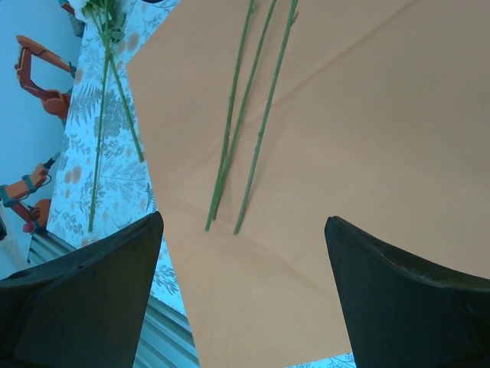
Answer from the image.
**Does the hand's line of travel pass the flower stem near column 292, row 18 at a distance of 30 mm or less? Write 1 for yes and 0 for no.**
0

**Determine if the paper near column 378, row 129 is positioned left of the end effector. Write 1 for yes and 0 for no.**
0

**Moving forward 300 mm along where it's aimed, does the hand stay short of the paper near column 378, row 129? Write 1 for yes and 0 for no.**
0

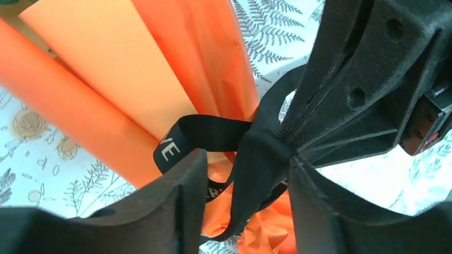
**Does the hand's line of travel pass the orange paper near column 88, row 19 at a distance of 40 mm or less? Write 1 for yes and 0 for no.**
0

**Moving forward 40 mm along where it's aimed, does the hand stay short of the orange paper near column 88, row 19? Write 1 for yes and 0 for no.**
1

